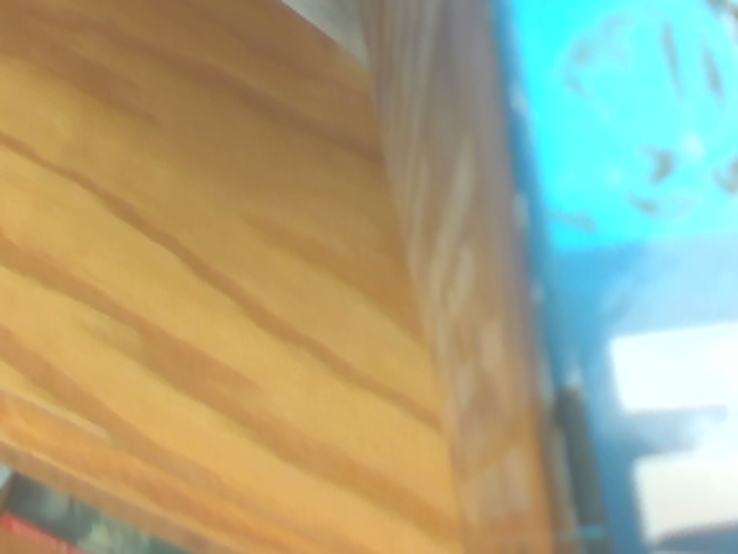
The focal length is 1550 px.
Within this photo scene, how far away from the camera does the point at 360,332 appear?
1.969 ft

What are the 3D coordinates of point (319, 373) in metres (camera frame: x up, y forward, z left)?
(-0.036, 0.583, 0.019)

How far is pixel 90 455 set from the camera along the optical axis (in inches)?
20.57

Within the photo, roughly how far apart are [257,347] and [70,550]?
1.263 feet

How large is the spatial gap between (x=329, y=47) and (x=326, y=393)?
0.156 metres

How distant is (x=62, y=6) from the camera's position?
23.42 inches

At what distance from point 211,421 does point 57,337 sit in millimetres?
62

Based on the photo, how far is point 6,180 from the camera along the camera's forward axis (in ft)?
1.807

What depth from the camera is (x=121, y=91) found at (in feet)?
1.942

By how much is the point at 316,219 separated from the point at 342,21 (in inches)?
3.82

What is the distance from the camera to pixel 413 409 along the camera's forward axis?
598mm

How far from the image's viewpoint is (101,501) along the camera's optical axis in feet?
1.728

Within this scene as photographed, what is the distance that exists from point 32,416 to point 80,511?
16.32 inches

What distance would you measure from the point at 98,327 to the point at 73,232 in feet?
0.123

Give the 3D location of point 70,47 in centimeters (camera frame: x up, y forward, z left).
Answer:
(8.8, 58.9, 11.5)

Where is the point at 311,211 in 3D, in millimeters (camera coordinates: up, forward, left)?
(26, 613, 23)

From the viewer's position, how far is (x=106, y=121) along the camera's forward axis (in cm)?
58.3

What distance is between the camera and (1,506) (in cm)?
89.8
